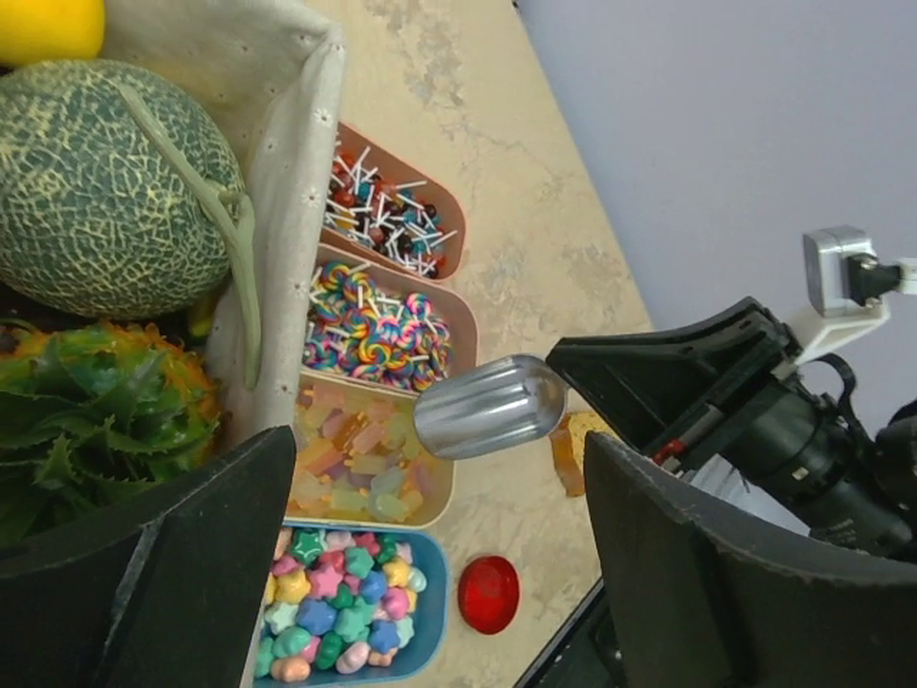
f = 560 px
lateral correction for the shiny metal scoop ... right
end effector to the shiny metal scoop axial ... 11 cm
